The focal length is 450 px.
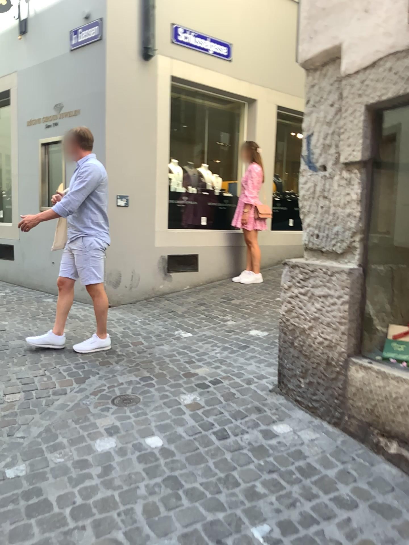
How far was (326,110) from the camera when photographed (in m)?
2.45

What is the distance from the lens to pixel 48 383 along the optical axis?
9.83ft

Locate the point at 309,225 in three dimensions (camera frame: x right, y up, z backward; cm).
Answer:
(60, 26, -261)

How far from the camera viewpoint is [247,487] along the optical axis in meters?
1.95

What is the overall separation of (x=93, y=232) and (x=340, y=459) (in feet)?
7.43

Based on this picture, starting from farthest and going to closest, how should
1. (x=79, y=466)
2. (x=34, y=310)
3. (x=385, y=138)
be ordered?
(x=34, y=310) > (x=385, y=138) > (x=79, y=466)

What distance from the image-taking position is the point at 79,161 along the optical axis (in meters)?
3.32

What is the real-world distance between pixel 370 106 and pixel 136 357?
7.71 ft

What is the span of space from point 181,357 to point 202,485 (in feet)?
4.96

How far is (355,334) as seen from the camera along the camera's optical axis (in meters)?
2.36

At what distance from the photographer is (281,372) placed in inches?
111

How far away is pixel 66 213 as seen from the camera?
131 inches

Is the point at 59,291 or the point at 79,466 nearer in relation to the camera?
the point at 79,466

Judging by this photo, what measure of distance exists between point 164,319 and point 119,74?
259cm

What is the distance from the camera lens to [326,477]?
2.04 m

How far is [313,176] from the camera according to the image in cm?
256

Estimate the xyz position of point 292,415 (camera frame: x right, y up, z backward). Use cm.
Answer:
(49, -81, -254)

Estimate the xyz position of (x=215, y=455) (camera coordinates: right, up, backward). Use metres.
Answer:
(0.05, -0.89, -2.17)

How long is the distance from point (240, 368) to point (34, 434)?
1422 millimetres

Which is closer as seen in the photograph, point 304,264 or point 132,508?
point 132,508

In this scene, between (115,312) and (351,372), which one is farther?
(115,312)

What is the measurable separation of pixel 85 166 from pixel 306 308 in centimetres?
191

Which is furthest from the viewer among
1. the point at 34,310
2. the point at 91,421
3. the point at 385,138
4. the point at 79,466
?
the point at 34,310
